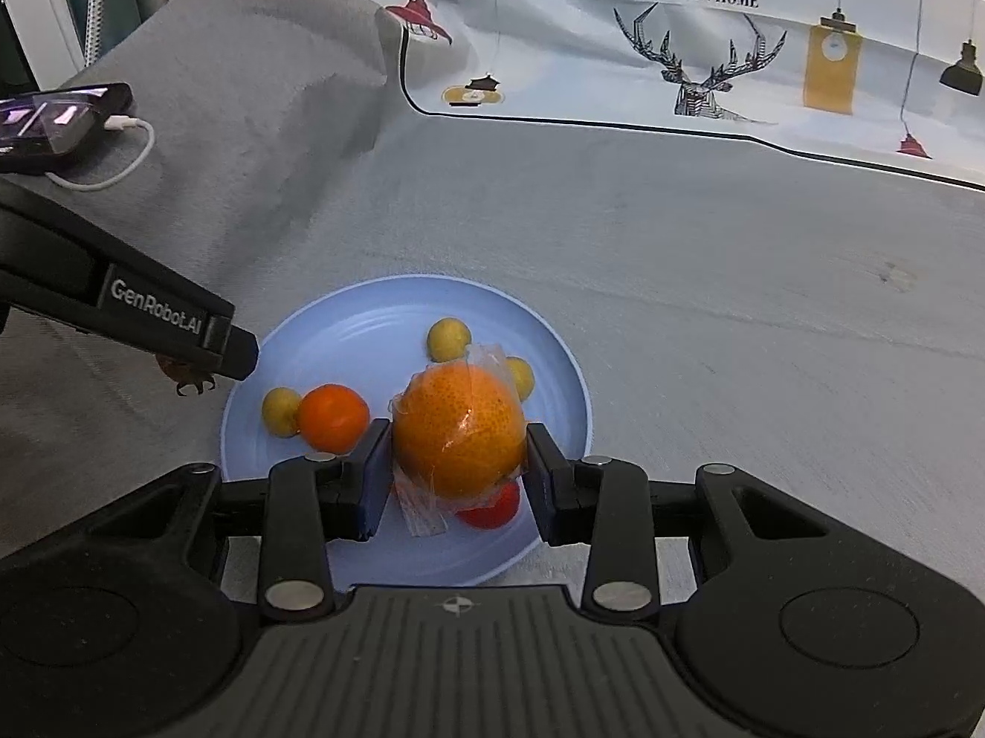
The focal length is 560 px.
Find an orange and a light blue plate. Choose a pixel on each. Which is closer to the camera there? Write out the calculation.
Orange: pixel (458, 421), depth ≈ 12.2 cm
Light blue plate: pixel (359, 337), depth ≈ 33.8 cm
Depths: 12.2 < 33.8
Closer to the camera: orange
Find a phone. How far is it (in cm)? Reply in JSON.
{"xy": [28, 132], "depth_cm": 25.5}
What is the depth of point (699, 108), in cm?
50.8
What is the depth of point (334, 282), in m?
0.38
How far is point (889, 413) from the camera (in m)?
0.27
